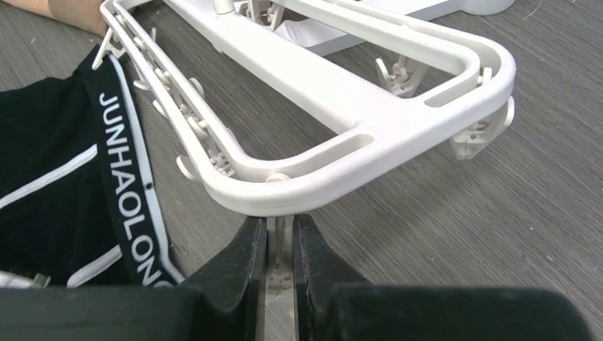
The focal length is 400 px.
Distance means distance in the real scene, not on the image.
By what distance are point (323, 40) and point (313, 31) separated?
0.012m

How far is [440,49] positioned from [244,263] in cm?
13.4

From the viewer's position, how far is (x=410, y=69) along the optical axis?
0.210 metres

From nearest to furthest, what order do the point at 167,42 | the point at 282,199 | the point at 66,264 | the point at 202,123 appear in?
the point at 282,199, the point at 202,123, the point at 66,264, the point at 167,42

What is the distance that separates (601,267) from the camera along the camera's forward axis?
26.0 cm

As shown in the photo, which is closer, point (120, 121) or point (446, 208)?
point (446, 208)

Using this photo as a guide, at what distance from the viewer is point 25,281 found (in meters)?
0.295

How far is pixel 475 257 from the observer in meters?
0.271

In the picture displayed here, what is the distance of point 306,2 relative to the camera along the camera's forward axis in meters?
0.239

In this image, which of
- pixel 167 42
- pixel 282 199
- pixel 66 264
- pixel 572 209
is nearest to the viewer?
pixel 282 199

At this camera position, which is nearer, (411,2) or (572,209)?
(572,209)

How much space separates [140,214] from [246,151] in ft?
0.322

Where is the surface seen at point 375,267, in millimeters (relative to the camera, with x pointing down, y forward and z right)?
(67, 277, 51)

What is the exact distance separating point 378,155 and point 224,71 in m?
0.258

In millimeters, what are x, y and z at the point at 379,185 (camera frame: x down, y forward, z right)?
(11, 299, 58)

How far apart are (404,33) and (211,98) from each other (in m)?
0.200

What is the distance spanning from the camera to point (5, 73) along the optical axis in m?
0.390

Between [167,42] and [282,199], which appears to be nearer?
[282,199]

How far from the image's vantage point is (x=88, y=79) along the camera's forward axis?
1.195 ft

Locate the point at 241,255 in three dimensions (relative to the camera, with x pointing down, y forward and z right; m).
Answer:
(0.021, 0.100, -0.015)

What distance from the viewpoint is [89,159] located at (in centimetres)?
33.4

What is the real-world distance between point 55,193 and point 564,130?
40.5 cm

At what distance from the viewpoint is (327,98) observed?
0.546 ft
